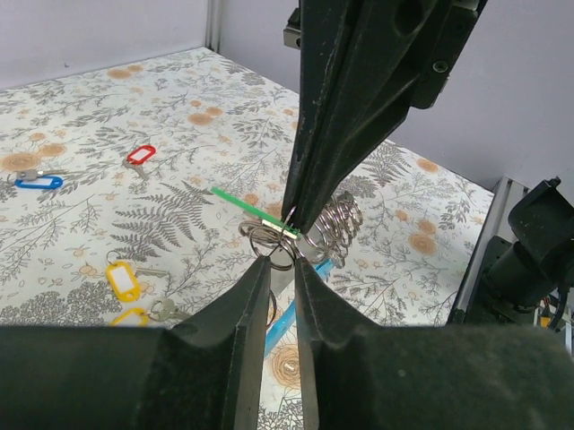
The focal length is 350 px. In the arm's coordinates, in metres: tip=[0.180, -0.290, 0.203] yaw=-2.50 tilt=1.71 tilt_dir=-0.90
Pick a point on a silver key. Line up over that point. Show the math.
Silver key: at (126, 163)
Where the gripper would land: (280, 263)
Gap right in the image: about -0.177 m
Gap up in the image: about 0.302 m
Image right, in the arm's axes = (cos(yaw), sin(yaw)) = (cos(-2.50), sin(-2.50)) = (-0.801, -0.598)
Image up, in the arm's axes = (-sin(yaw), cos(yaw)) = (0.598, -0.801)
Move = gap right * image right + gap up * image up = -0.177 * (-0.801, -0.598) + 0.302 * (0.598, -0.801) = (0.322, -0.136) m
Target = tip + move = (0.180, -0.290) + (0.322, -0.136) = (0.502, -0.426) m
Distance to move = sqrt(0.322^2 + (-0.136)^2) = 0.350 m
Already lined up (within 0.02 m)? 0.350 >= 0.02, so no
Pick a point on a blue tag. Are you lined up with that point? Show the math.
Blue tag: at (47, 183)
Where the gripper would land: (280, 263)
Gap right in the image: about -0.250 m
Gap up in the image: about 0.239 m
Image right, in the arm's axes = (cos(yaw), sin(yaw)) = (cos(-2.50), sin(-2.50)) = (-0.801, -0.598)
Image up, in the arm's axes = (-sin(yaw), cos(yaw)) = (0.598, -0.801)
Move = gap right * image right + gap up * image up = -0.250 * (-0.801, -0.598) + 0.239 * (0.598, -0.801) = (0.343, -0.042) m
Target = tip + move = (0.180, -0.290) + (0.343, -0.042) = (0.523, -0.332) m
Distance to move = sqrt(0.343^2 + (-0.042)^2) = 0.346 m
Lined up (within 0.02 m)? 0.346 >= 0.02, so no
